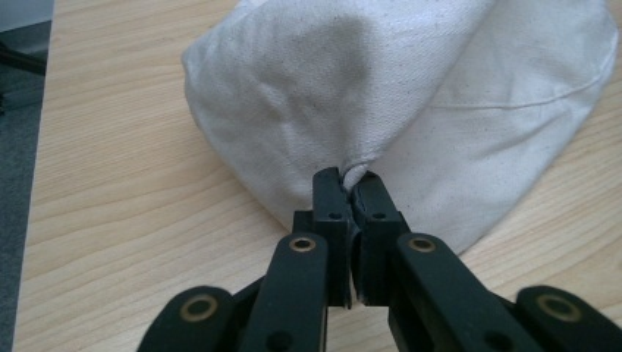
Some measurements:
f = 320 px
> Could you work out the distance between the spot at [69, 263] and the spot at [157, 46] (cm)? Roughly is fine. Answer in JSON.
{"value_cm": 17}
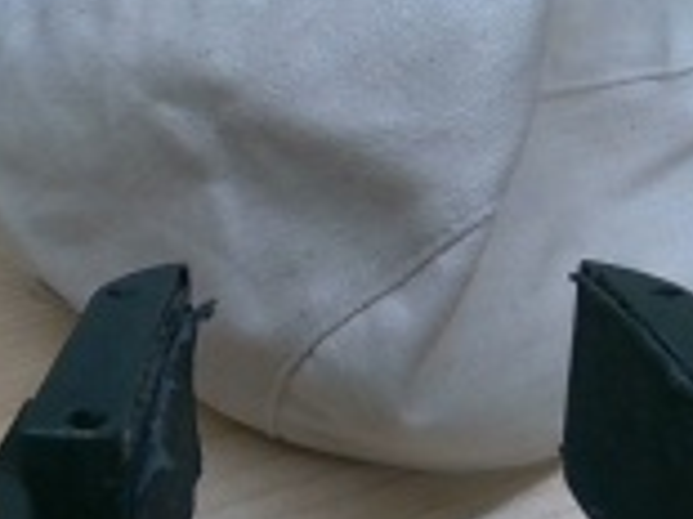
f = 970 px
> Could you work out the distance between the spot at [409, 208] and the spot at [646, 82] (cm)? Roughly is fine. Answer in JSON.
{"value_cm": 9}
